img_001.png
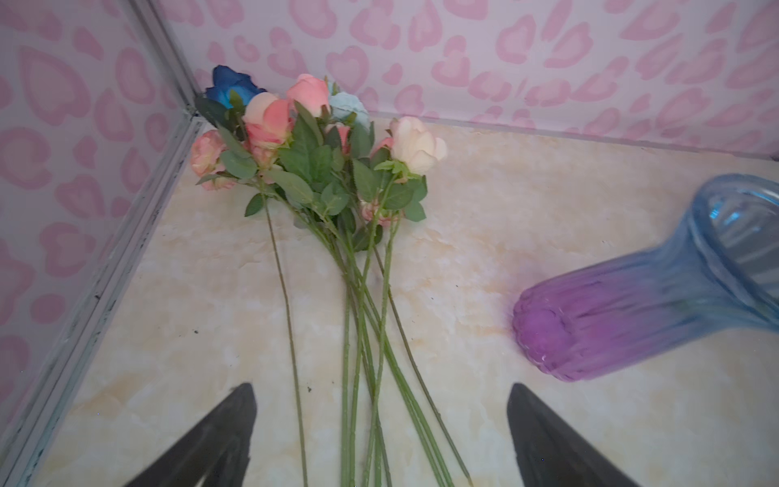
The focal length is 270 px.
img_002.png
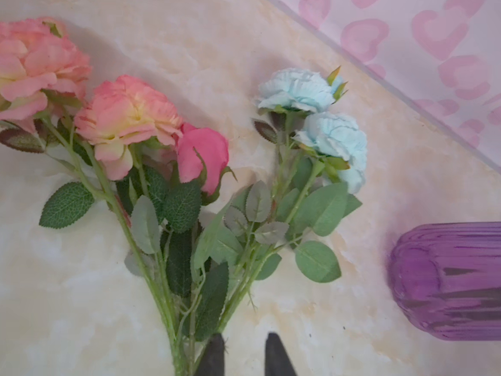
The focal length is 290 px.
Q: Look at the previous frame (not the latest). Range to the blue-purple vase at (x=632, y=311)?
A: About 21.4cm from the camera.
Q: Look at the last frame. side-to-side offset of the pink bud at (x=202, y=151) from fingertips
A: It's 2.8cm left.
